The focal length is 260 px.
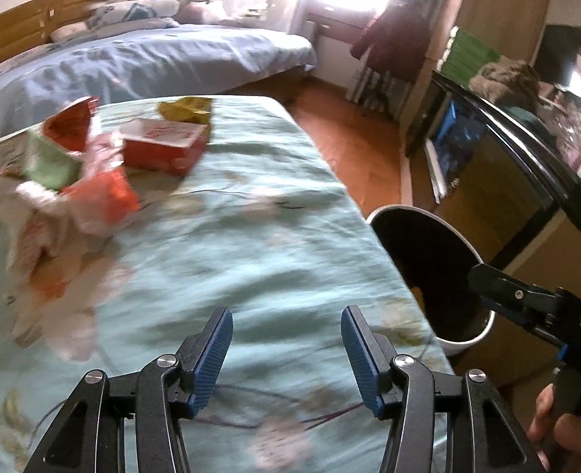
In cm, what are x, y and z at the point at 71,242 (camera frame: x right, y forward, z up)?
(-16.1, 14.2, -0.3)

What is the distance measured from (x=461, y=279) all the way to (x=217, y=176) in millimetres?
342

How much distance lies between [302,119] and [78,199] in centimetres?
163.4

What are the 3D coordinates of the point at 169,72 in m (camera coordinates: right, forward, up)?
(-0.314, 0.537, 0.436)

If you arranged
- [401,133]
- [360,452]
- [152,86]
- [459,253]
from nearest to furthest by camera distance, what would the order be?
[360,452] → [459,253] → [152,86] → [401,133]

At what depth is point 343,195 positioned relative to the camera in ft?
0.793

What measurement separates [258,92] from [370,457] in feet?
4.365

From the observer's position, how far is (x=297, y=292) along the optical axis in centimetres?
16.4

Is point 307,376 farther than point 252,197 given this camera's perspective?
No

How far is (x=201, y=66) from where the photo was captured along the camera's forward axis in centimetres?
63.7

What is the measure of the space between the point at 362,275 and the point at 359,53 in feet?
6.967

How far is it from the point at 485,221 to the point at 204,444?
0.554 meters

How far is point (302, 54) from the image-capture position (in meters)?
1.328

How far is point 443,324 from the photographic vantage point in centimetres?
32.0

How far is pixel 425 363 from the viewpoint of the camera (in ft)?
0.481

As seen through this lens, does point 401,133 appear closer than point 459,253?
No

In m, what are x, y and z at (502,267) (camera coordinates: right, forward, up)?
(0.359, 0.332, -0.049)

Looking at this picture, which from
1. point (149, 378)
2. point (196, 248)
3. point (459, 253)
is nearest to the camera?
point (149, 378)

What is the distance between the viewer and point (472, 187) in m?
0.494

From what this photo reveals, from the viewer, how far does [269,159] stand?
0.857ft

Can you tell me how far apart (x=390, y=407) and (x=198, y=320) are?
0.111 metres

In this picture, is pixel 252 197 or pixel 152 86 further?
pixel 152 86

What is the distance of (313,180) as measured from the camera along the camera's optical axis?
0.253 m
